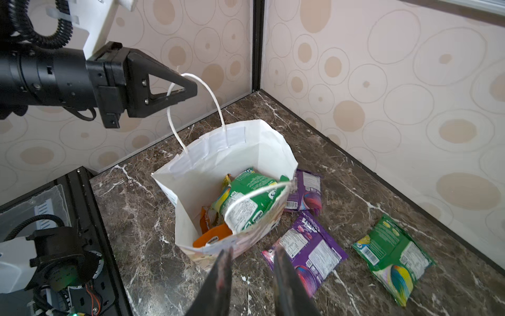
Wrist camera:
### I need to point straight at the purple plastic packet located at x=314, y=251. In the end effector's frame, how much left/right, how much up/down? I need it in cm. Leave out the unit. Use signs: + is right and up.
+15.0, -28.8

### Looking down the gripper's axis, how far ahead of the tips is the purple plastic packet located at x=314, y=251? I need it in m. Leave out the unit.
0.214

